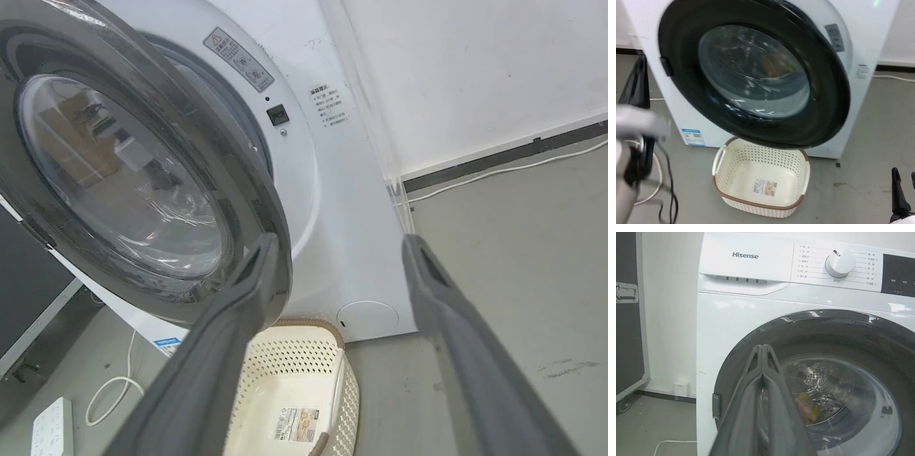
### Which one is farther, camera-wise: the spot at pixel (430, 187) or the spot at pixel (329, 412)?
spot at pixel (430, 187)

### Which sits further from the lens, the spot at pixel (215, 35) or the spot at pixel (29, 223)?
spot at pixel (29, 223)

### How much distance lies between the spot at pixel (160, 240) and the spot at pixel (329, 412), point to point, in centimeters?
37.1

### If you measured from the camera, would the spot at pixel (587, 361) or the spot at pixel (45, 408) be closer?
spot at pixel (587, 361)

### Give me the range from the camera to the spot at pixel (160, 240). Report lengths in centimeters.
53.5

